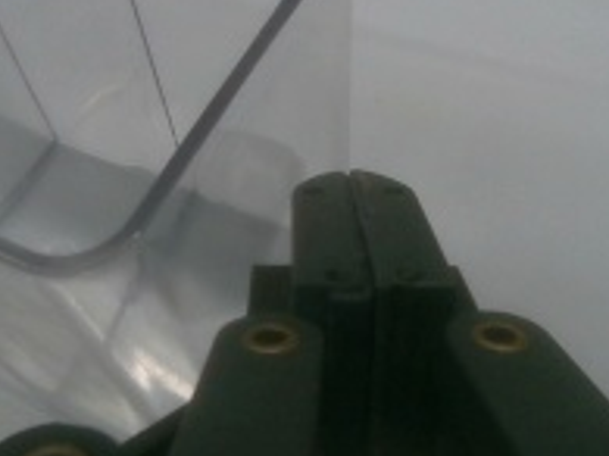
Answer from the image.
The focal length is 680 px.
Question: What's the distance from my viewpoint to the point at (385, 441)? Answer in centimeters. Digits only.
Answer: 7.8

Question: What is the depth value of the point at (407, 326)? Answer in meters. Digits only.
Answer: 0.076

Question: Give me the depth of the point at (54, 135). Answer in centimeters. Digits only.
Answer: 18.3

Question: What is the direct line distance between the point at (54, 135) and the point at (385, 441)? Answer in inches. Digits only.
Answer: 5.5

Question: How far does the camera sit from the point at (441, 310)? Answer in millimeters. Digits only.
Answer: 76

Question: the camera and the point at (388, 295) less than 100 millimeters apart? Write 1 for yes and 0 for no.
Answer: 1

